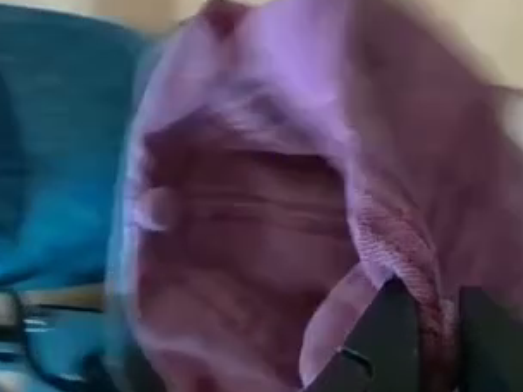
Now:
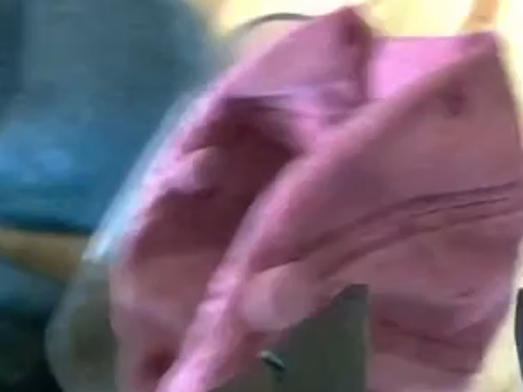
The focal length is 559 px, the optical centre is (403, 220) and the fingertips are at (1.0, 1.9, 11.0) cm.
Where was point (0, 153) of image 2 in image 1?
[42, 225]
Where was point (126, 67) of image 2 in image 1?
[110, 115]
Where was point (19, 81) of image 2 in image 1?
[27, 162]
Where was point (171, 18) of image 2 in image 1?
[137, 55]
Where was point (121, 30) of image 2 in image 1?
[95, 83]
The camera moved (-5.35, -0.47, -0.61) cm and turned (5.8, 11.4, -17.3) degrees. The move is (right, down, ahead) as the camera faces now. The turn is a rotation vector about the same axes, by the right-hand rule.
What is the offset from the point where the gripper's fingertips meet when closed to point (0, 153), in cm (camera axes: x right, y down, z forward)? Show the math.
In image 1: (42, 225)
Lens distortion: small
Without the rotation = (42, 225) rotated by (-5.8, -11.4, 17.3) degrees = (-128, 142)
Parallax in x = -128 - 0 = -128 px
Pixels from centre = -128 - 403 = -531 px
Depth = (focal length * move right - pixels from centre * move ahead) / parallax = (559 * (-5.35) - (-531) * (-0.61)) / (-128) = (-2990.65 - 323.91) / (-128) = -3314.56 / (-128) = 25.9 cm
Right of the camera: about -18.9 cm
Down from the camera: about -3.1 cm
From the fingertips = (right, down, depth) - fingertips = (-18.9, -3.1, 25.9) - (1.0, 1.9, 11.0) = (-19.9, -5.0, 14.9) cm
Between the fingers? no
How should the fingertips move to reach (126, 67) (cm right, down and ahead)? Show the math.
In image 1: (110, 115)
Lens distortion: small
Without the rotation = (110, 115) rotated by (-5.8, -11.4, 17.3) degrees = (4, 54)
Parallax in x = 4 - 126 = -122 px
Pixels from centre = 4 - 403 = -399 px
Depth = (focal length * move right - pixels from centre * move ahead) / parallax = (559 * (-5.35) - (-399) * (-0.61)) / (-122) = (-2990.65 - 243.39) / (-122) = -3234.04 / (-122) = 26.5 cm
Right of the camera: about -13.3 cm
Down from the camera: about -7.3 cm
From the fingertips = (right, down, depth) - fingertips = (-13.3, -7.3, 26.5) - (1.0, 1.9, 11.0) = (-14.3, -9.2, 15.5) cm
Between the fingers? no
